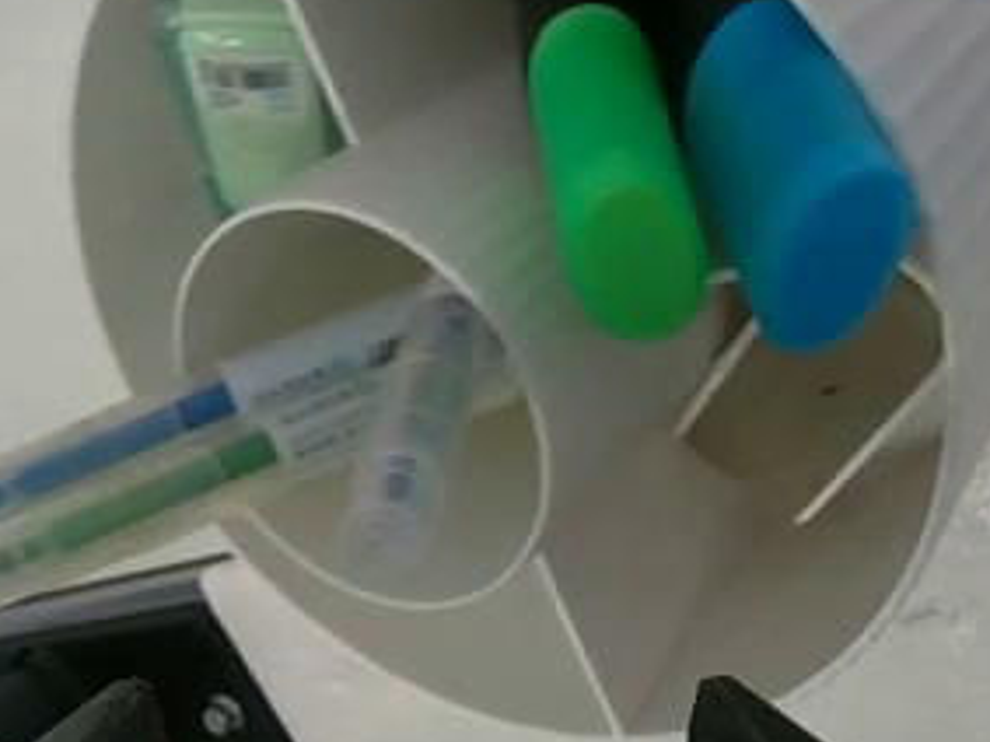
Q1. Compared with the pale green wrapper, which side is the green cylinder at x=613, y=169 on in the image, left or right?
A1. right

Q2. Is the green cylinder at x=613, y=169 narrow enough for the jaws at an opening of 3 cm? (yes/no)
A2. Yes

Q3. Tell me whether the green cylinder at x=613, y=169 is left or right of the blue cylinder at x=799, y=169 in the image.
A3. left

